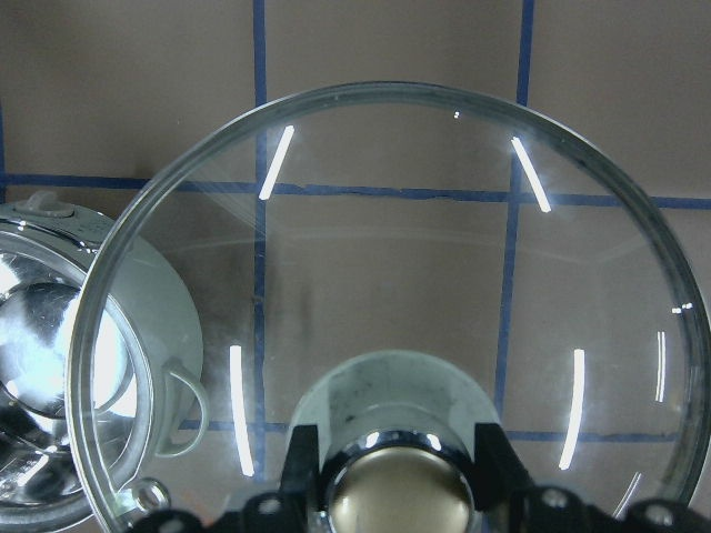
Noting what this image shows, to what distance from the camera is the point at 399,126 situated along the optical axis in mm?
466

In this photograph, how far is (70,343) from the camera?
19.8 cm

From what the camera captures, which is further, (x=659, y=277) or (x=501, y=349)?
(x=501, y=349)

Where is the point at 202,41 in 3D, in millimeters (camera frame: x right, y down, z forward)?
(-136, -198, 454)

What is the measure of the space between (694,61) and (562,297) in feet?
0.785

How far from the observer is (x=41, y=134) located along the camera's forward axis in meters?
0.468

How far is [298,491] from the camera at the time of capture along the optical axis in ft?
0.390

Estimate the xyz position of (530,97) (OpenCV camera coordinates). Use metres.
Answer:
(0.154, -0.152, 0.462)

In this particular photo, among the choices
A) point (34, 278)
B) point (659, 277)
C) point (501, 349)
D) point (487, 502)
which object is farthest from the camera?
point (501, 349)

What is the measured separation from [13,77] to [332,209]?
0.308 meters

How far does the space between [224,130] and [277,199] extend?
0.971ft

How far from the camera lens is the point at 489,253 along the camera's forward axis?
487mm

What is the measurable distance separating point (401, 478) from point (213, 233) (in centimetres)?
36.0

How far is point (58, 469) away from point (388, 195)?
372mm

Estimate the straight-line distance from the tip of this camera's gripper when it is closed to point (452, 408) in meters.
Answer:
0.023

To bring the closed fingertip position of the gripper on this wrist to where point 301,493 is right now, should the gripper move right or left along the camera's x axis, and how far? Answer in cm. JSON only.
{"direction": "left", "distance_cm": 2.5}

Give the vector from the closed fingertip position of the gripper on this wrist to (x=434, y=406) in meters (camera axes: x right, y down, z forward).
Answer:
(0.012, -0.014, 0.002)

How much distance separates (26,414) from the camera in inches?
18.25

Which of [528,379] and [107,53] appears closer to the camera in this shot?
[107,53]

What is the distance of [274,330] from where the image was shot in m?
0.499

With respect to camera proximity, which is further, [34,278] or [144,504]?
[34,278]

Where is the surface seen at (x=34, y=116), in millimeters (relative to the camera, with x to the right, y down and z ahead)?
(-292, -136, 465)

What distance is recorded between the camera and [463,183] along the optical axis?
47.6 centimetres

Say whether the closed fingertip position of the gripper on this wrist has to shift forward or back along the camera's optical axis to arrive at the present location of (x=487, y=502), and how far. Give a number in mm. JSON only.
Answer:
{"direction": "back", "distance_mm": 19}

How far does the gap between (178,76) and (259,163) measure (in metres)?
0.105

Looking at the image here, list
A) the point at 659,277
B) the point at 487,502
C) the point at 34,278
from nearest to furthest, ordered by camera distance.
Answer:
the point at 487,502 → the point at 659,277 → the point at 34,278

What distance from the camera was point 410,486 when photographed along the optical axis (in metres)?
0.142
